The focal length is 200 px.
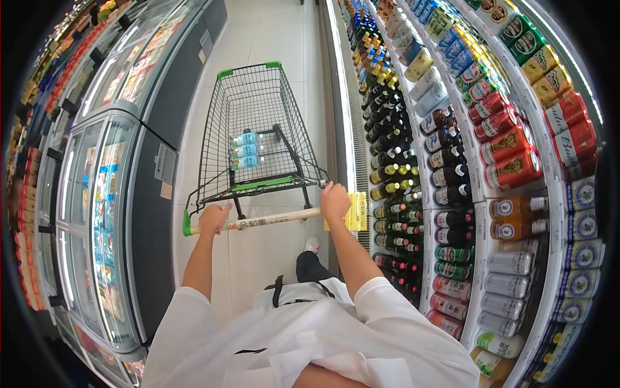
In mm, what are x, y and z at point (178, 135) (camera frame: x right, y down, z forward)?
(-1157, -520, 1456)

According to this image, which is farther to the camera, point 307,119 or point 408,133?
point 307,119

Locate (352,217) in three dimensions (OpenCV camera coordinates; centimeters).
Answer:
(25.0, 13.5, 109.0)

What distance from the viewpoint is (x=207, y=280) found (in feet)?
1.27

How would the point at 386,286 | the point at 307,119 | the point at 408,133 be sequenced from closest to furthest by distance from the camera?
the point at 386,286, the point at 408,133, the point at 307,119

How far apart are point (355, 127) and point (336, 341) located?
1186 millimetres

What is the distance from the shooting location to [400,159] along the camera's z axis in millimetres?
954

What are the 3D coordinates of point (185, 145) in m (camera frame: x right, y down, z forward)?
(-1.117, -0.440, 1.524)

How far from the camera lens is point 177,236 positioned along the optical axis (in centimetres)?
133.5

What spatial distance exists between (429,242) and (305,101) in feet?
5.00

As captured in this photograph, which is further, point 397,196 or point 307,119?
point 307,119

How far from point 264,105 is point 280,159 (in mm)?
365

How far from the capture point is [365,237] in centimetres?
108.5

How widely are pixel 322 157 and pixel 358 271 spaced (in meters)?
1.36

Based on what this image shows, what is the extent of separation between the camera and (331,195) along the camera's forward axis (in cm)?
58.9

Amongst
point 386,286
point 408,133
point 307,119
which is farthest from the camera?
point 307,119

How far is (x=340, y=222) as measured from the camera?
0.51 metres

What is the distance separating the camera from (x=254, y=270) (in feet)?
4.67

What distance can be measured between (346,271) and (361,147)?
92.3 centimetres

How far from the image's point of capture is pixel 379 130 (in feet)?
3.25

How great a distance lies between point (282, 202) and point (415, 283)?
105.5 centimetres

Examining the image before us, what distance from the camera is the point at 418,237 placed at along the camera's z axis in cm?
95.6
